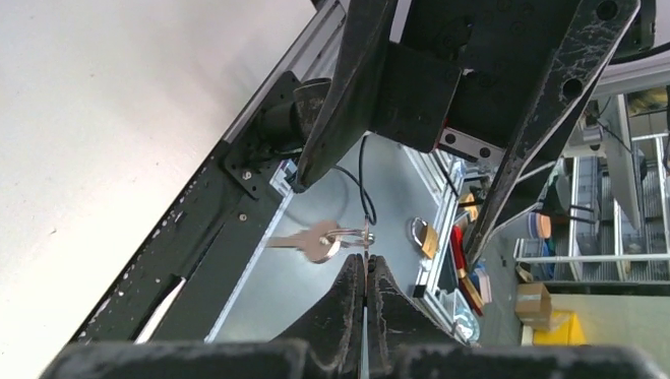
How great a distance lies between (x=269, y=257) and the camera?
1.939 feet

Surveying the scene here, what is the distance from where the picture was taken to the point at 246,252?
561mm

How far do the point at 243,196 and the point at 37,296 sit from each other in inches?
9.48

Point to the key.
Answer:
[306,241]

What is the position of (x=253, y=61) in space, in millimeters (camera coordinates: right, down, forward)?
(-110, -175, 619)

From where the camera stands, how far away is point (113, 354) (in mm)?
35

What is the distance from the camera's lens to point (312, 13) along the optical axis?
2.409 ft

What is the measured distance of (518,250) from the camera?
437.7 cm

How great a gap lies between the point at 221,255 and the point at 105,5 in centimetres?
28.9

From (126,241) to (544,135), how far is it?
16.25 inches

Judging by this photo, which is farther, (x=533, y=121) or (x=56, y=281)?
(x=56, y=281)

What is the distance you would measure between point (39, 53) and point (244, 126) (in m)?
0.23

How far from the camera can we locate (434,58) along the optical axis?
0.720 feet

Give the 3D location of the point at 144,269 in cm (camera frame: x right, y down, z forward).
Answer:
(-19.4, 8.3, 46.0)

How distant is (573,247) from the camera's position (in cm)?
412.4

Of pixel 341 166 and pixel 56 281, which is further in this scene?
pixel 341 166

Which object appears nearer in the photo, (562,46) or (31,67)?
(562,46)

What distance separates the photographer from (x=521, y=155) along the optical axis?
0.550 feet
